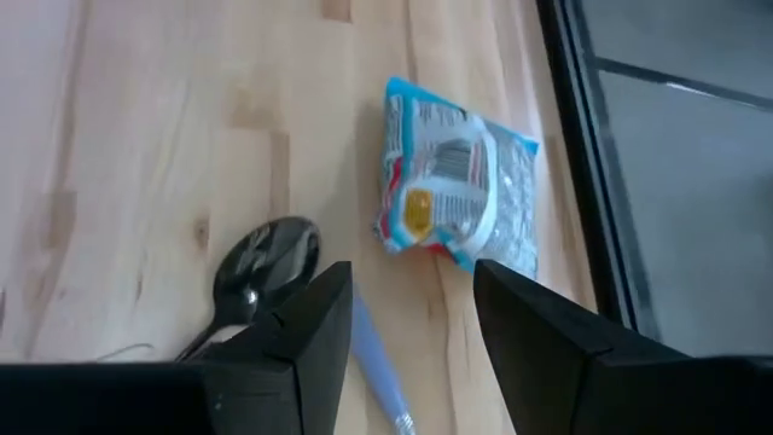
Relative to my fingertips, how far to the side is the blue-and-white snack packet at pixel 457,191? Measure in cm. 2.9 centimeters right
How far sideways must you move the gripper to be aligned with the blue-handled spoon at pixel 268,268? Measure in cm. 7.4 centimeters left
How far does the hand have to reach forward to get level with the blue-and-white snack packet at pixel 457,191? Measure in cm. 10.9 centimeters
Along the direction of approach, how far does the blue-handled spoon at pixel 268,268 lie ahead of the tips? Measure in cm. 9.8 centimeters
